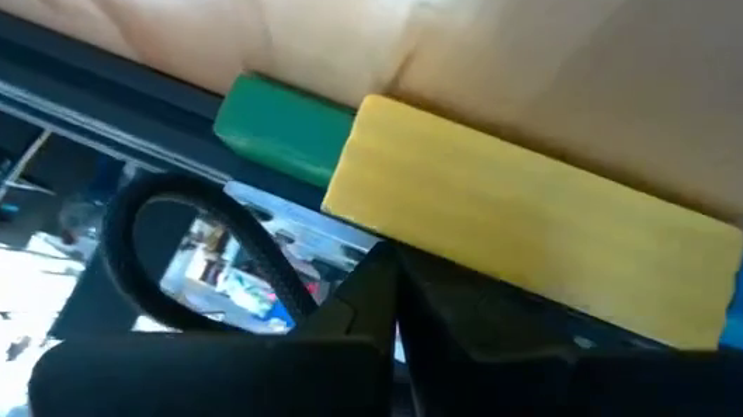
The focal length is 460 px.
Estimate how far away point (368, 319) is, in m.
0.061
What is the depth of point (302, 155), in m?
0.106
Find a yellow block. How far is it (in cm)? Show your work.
Position in the image: (625, 256)
Opposite edges: (343, 152), (730, 296)
Size in the image = sqrt((730 - 343)**2 + (296 - 152)**2) = 413 px
Actual size ~ 7.3 cm
Distance from the camera = focal length * actual size / size in the image = 460 * 7.3 / 413 = 8.1 cm
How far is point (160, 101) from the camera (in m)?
0.135
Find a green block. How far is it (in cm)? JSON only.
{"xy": [284, 128], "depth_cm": 10.7}
